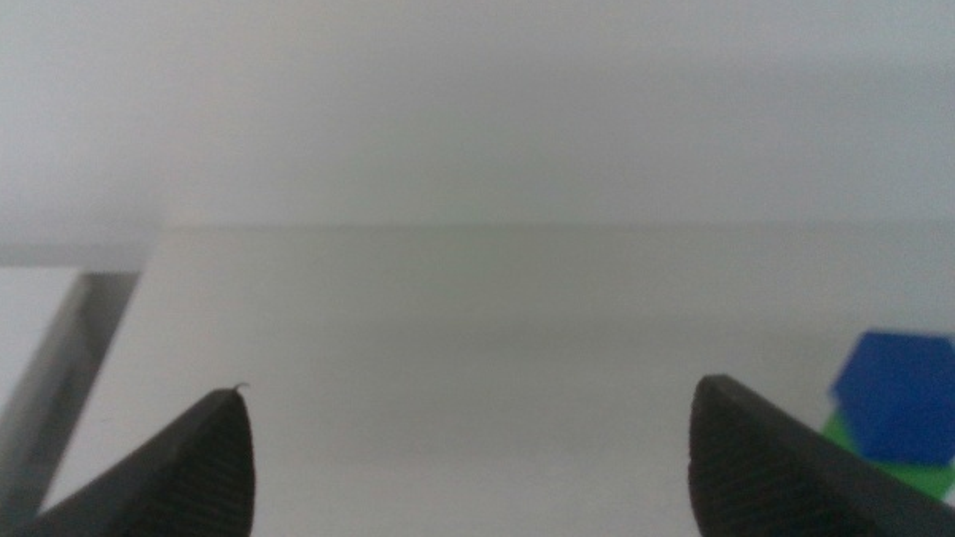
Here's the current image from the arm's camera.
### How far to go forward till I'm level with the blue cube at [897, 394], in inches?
8.3 in

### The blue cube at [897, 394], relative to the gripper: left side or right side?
right

